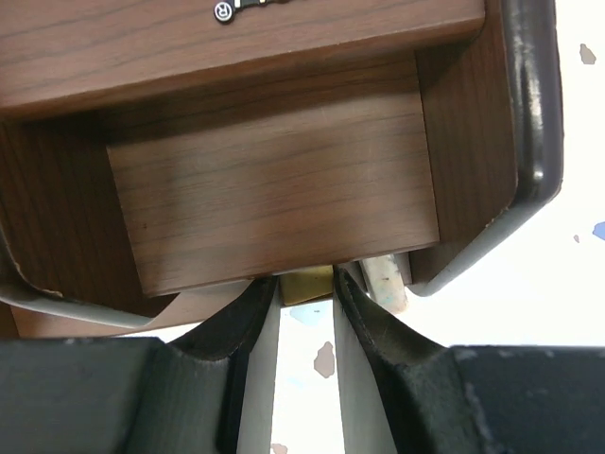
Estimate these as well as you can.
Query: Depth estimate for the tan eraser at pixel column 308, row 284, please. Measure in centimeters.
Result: 14.0 centimetres
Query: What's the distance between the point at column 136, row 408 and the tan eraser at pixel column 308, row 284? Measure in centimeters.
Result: 10.6 centimetres
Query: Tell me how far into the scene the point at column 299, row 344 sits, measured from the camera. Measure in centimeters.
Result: 20.5 centimetres
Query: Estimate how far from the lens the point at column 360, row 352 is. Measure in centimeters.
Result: 7.1 centimetres
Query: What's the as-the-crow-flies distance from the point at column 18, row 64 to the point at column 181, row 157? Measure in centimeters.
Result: 4.3 centimetres
